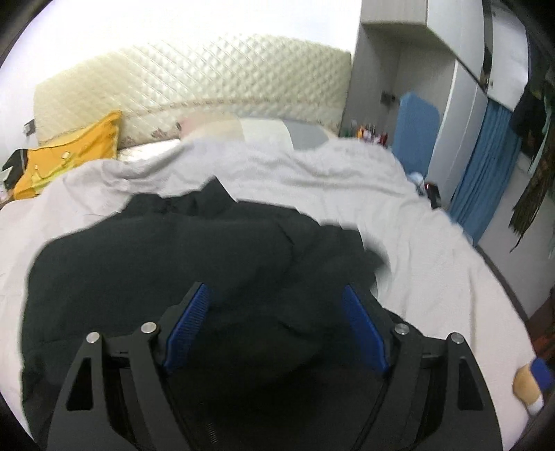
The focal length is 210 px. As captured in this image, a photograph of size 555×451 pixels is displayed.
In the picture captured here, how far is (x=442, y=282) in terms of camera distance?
0.34m

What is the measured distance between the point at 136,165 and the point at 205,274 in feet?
1.45

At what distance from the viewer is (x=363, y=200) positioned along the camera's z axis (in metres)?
0.52

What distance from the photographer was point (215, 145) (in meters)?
0.54

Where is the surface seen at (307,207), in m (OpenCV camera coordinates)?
(0.073, -0.047, 0.469)

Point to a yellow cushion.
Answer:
(69,149)

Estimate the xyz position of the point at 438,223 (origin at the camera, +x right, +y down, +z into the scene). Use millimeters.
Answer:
(488, -16, 497)

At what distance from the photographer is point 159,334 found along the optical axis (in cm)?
6.9

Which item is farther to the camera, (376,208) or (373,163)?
(373,163)

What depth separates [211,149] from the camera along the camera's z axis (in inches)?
20.91

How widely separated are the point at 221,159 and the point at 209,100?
47.9cm

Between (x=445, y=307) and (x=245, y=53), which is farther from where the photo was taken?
(x=245, y=53)

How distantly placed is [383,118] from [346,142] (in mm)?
726

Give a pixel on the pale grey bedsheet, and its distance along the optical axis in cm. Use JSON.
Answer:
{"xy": [398, 207], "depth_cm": 51.7}

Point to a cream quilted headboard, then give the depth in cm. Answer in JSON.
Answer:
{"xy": [207, 80], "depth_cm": 72.3}

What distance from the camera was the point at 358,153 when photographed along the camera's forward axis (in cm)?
67.9

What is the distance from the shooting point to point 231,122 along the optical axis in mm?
683

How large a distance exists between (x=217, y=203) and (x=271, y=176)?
21.3 centimetres

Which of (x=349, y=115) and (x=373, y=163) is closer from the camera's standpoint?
(x=373, y=163)

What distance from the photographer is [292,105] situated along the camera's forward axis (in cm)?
90.5
